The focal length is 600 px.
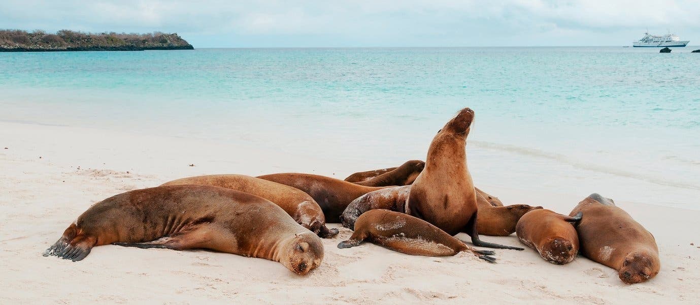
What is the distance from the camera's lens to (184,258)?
4.03 meters

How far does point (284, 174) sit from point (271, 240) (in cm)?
178

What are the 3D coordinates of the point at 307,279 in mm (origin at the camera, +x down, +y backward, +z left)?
(796, -3730, 267)

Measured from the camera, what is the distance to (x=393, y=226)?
4.73 m

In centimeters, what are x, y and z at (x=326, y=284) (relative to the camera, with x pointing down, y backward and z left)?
(81, -366, 14)

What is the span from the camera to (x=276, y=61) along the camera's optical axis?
63281 mm

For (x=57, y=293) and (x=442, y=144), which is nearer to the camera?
(x=57, y=293)

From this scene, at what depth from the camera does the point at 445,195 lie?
16.5ft

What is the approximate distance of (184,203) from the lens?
4461mm

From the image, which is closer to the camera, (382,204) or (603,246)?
(603,246)

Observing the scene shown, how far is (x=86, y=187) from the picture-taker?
20.8ft

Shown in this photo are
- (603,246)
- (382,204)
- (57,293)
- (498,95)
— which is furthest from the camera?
(498,95)

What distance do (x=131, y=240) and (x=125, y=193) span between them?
16.1 inches

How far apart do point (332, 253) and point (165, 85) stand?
2649 cm

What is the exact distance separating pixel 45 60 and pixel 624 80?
1931 inches

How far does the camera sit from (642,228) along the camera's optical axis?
4.78 metres

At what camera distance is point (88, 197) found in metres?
5.89

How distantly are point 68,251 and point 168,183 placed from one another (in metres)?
1.48

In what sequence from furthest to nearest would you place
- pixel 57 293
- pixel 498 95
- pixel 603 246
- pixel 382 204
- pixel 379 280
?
1. pixel 498 95
2. pixel 382 204
3. pixel 603 246
4. pixel 379 280
5. pixel 57 293

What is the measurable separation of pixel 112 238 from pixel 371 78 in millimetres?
31264

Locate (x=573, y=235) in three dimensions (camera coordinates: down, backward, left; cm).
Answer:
(65, -472, -177)

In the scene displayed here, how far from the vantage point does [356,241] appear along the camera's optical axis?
479 cm

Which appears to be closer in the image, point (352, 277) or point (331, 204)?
point (352, 277)
